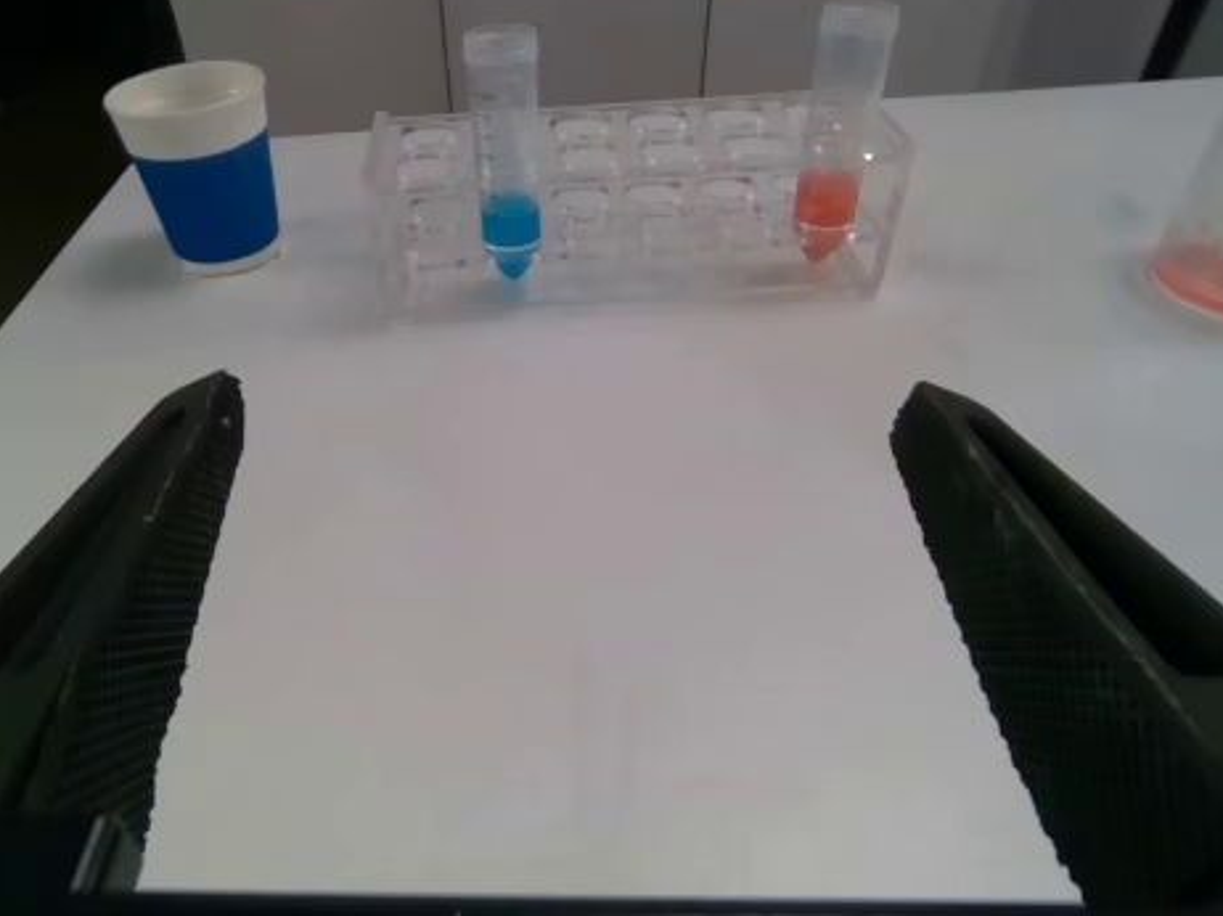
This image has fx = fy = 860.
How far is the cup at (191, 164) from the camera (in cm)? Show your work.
Real size ≈ 10.8 cm
Endpoints: (181, 63), (202, 271)
Apparent size = √((202 - 181)² + (271 - 63)²) = 209 px
Distance = focal length · real size / apparent size = 860 · 10.8 / 209 = 44.4 cm
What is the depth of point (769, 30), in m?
1.230
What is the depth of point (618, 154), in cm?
39.4
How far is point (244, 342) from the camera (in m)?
0.414
